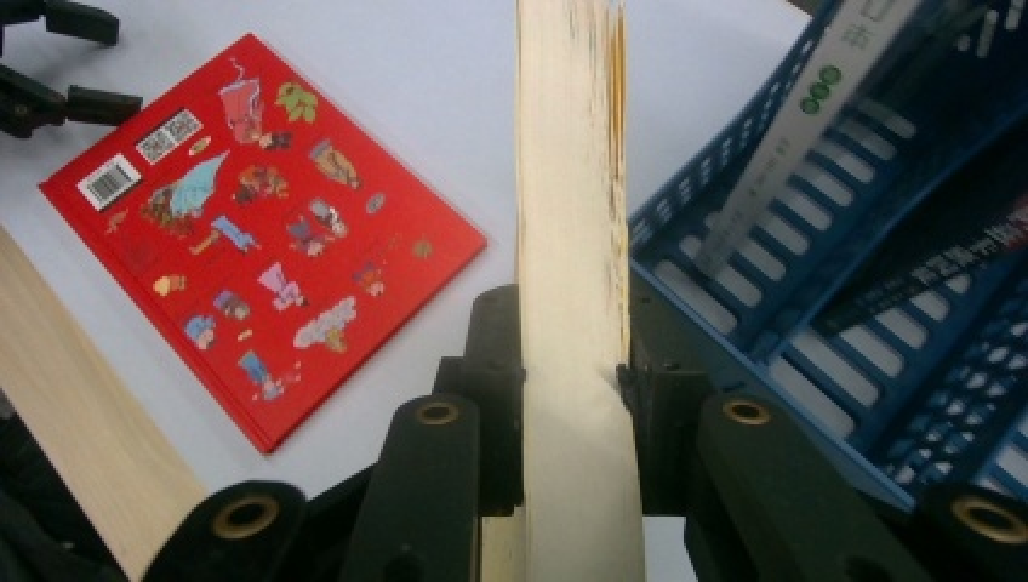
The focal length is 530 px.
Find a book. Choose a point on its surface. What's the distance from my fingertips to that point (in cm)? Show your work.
Where the fingertips would meet: at (554, 322), depth ≈ 11.2 cm
Book: at (272, 236), depth ≈ 32.7 cm
Ahead = object depth − fingertip depth = 32.7 − 11.2 = 21.5 cm
Right of the fingertips ≈ -15.8 cm
Down from the fingertips ≈ -4.1 cm
Total distance = √(ahead² + right² + down²) = √(21.5² + (-15.8)² + (-4.1)²) = 27.0 cm
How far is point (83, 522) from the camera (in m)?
0.38
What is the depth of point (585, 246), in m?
0.08
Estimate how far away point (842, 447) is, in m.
0.20
